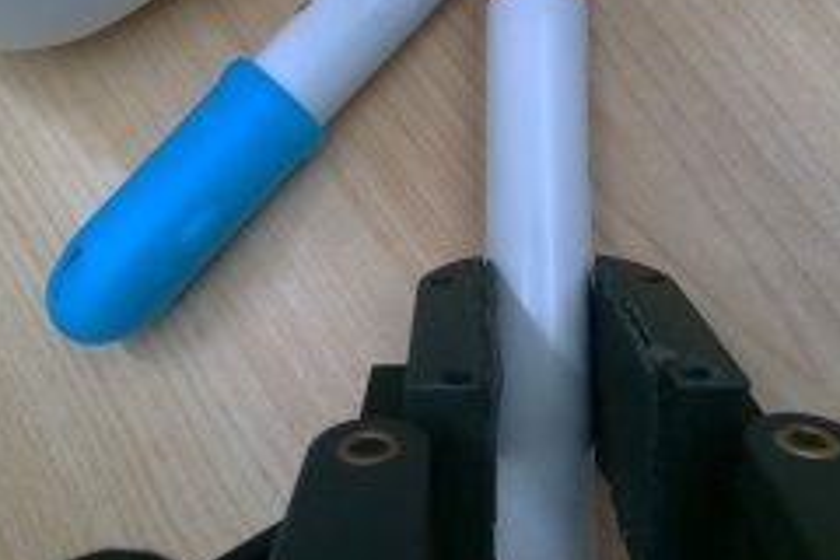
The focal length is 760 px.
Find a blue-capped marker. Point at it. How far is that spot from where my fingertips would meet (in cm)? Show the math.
Where the fingertips would meet: at (534, 310), depth ≈ 11.2 cm
Blue-capped marker: at (159, 229), depth ≈ 10.9 cm
Forward = object depth − fingertip depth = 10.9 − 11.2 = -0.3 cm
Right of the fingertips ≈ -5.4 cm
Down from the fingertips ≈ -1.2 cm
Distance = √(forward² + right² + down²) = √((-0.3)² + (-5.4)² + (-1.2)²) = 5.5 cm
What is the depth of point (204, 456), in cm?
11.5
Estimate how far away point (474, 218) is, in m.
0.12
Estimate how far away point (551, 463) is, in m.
0.08
